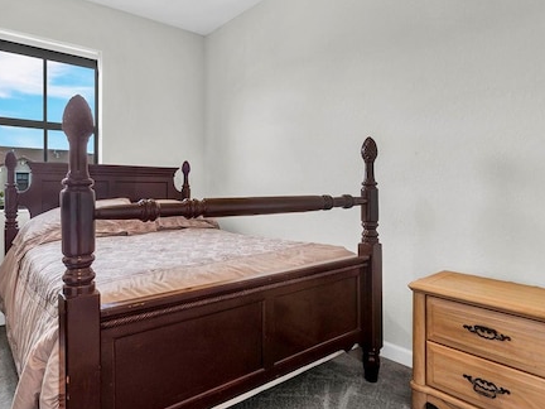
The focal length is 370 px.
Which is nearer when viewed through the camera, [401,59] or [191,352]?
[191,352]

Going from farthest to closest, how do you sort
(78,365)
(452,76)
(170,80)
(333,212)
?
(170,80) > (333,212) > (452,76) > (78,365)

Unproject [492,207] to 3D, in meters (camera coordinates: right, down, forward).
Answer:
(1.10, 0.01, 1.96)

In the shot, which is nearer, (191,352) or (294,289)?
(191,352)

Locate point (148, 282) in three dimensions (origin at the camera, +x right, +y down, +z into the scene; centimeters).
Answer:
(-46, 29, 135)

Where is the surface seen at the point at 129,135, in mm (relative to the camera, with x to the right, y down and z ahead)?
(-1372, -657, 3422)

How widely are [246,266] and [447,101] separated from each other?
4.75 feet

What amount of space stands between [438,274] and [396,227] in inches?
16.6

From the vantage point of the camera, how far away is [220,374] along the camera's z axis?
143 centimetres

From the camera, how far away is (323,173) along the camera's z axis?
2775 millimetres

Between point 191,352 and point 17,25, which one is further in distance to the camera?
point 17,25

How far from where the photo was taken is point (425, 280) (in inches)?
74.0

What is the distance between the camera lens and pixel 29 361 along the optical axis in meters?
1.12

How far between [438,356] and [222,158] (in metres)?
2.62

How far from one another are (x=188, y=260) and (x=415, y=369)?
1.20 meters

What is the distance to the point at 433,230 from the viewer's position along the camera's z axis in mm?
2194

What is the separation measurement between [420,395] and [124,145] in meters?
2.99

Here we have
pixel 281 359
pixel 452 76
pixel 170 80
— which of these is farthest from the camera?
pixel 170 80

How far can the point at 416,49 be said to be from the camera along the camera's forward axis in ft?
7.36

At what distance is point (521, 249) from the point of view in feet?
6.15

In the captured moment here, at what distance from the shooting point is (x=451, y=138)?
6.92 feet

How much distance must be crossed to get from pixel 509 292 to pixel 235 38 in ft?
10.0

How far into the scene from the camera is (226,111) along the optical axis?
3687 millimetres
